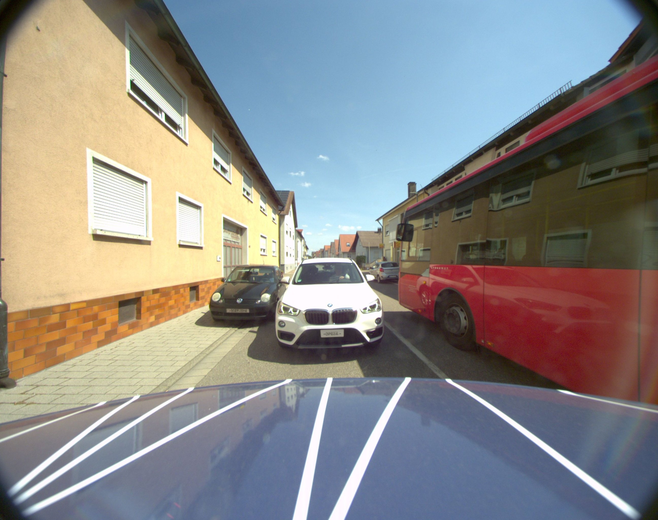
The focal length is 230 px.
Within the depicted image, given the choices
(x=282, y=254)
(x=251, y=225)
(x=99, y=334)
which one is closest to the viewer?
(x=99, y=334)

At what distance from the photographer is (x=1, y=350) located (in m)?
2.75

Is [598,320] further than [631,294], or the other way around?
[598,320]

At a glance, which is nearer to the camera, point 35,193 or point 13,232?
point 13,232

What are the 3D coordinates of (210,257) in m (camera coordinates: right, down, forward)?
(-4.25, -0.17, 8.22)

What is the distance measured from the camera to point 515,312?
2.65m

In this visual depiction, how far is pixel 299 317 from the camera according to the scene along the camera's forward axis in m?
3.45

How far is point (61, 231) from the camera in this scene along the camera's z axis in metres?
3.46

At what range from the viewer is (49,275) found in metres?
3.31

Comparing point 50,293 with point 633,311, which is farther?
point 50,293

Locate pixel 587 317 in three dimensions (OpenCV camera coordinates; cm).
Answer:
(220, 47, 198)

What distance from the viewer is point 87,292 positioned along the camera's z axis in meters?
3.86

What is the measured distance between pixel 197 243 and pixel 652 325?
8.82 metres

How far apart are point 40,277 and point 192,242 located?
4.12 m

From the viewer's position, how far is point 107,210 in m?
4.28

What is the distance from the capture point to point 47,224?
3.29 metres

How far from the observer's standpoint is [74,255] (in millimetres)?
3658

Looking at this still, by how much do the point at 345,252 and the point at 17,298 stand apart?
61.1 meters

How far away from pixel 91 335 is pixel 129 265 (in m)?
1.44

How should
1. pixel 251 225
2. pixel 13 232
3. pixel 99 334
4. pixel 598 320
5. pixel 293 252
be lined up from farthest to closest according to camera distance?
pixel 293 252
pixel 251 225
pixel 99 334
pixel 13 232
pixel 598 320

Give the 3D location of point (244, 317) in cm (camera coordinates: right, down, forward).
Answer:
(-195, 124, 526)

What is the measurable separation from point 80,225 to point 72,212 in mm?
222

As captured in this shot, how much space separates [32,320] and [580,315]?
6272 millimetres
